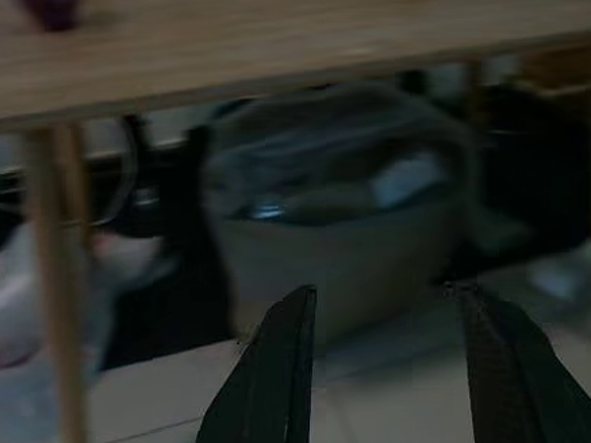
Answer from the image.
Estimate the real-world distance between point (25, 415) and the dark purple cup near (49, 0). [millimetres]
Approximately 766 mm.
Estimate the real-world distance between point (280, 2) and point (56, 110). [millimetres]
Approximately 439 mm.
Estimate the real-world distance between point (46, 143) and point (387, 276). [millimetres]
Approximately 622 mm.
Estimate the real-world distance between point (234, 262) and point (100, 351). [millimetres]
Approximately 381 mm.
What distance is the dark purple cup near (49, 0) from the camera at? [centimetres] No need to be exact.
The camera is 77 cm from the dark purple cup near (49, 0).
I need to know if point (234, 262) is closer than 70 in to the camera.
yep
